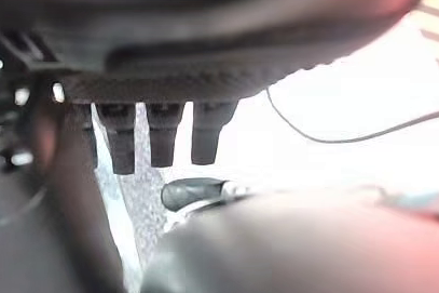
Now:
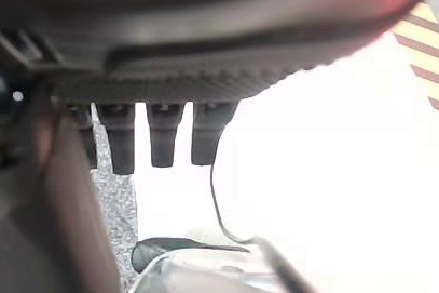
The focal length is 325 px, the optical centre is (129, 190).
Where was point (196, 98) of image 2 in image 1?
on the gripper
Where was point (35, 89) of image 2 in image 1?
on the gripper
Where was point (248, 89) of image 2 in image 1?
on the gripper
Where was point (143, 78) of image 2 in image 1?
on the gripper
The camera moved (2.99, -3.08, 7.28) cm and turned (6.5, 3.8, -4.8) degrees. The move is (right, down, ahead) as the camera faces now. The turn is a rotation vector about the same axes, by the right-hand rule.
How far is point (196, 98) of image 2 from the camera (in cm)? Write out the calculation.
In image 1: it moves with the camera, so can't triangulate
Depth: about 7.7 cm
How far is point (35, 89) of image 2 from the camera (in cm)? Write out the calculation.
In image 1: it moves with the camera, so can't triangulate
Depth: about 5.5 cm
